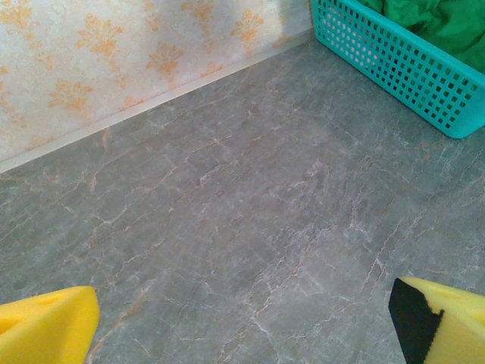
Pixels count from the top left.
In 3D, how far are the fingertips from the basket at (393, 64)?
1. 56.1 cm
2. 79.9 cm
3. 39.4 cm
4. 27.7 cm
3. 39.4 cm
